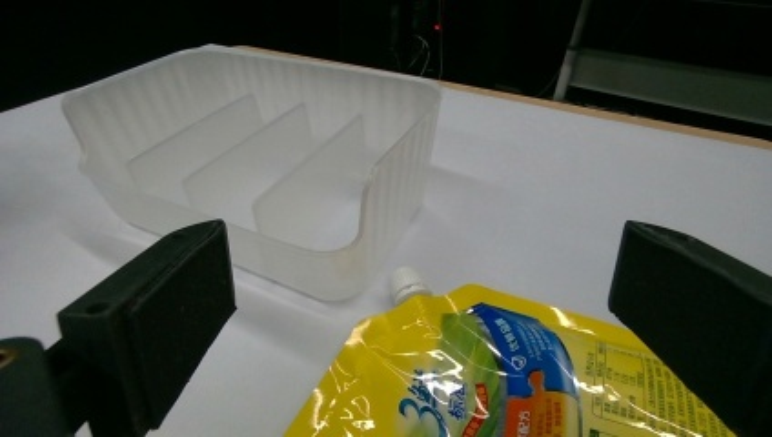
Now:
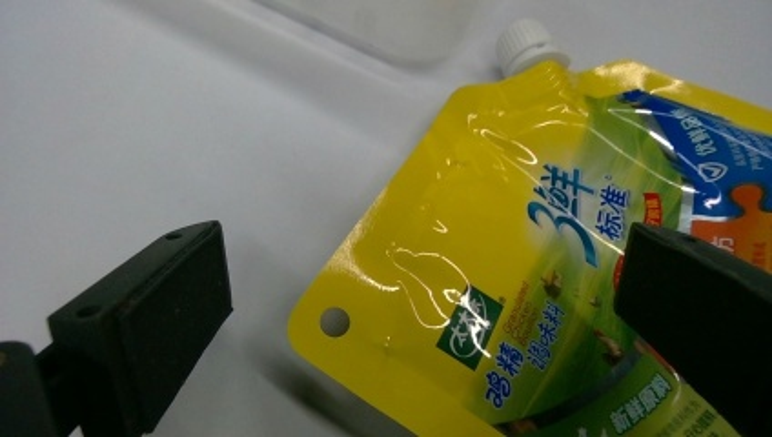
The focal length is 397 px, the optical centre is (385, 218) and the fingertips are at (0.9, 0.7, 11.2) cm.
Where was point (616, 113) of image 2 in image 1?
[463, 325]
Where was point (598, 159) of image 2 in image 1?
[447, 361]
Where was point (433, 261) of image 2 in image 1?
out of view
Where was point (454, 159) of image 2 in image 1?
[353, 374]
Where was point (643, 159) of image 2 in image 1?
[474, 358]
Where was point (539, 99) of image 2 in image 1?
[411, 322]
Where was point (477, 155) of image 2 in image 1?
[369, 369]
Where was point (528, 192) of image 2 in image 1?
[403, 391]
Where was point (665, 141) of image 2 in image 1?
[491, 342]
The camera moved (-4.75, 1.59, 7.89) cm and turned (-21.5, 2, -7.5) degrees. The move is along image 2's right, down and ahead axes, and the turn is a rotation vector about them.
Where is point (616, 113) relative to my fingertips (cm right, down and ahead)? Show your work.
Same point in image 1: (463, 325)
Lens distortion: small
With the camera's turn undone = (463, 325) rotated by (21.5, -2, 7.5) degrees = (442, 182)
Parallax in x = 442 - 616 = -174 px
Pixels from centre = 442 - 385 = 57 px
Depth = (focal length × move right - pixels from centre × move ahead) / parallax = (397 × (-4.75) - 57 × 7.89) / (-174) = (-1885.75 - 449.73) / (-174) = -2335.48 / (-174) = 13.4 cm
Right of the camera = (x - centre x) × depth / focal length = (616 - 385) × 13.4 / 397 = 7.8 cm
Down from the camera = (y - centre y) × depth / focal length = (113 - 218) × 13.4 / 397 = -3.5 cm
Offset = (right, down, depth) - fingertips = (7.8, -3.5, 13.4) - (0.9, 0.7, 11.2) = (6.9, -4.2, 2.2) cm
Between the fingers? no
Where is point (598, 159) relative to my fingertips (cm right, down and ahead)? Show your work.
Same point in image 1: (447, 361)
Lens distortion: small
With the camera's turn undone = (447, 361) rotated by (21.5, -2, 7.5) degrees = (421, 212)
Parallax in x = 421 - 598 = -177 px
Pixels from centre = 421 - 385 = 36 px
Depth = (focal length × move right - pixels from centre × move ahead) / parallax = (397 × (-4.75) - 36 × 7.89) / (-177) = (-1885.75 - 284.04) / (-177) = -2169.79 / (-177) = 12.3 cm
Right of the camera = (x - centre x) × depth / focal length = (598 - 385) × 12.3 / 397 = 6.6 cm
Down from the camera = (y - centre y) × depth / focal length = (159 - 218) × 12.3 / 397 = -1.8 cm
Offset = (right, down, depth) - fingertips = (6.6, -1.8, 12.3) - (0.9, 0.7, 11.2) = (5.7, -2.5, 1.1) cm
Between the fingers? no
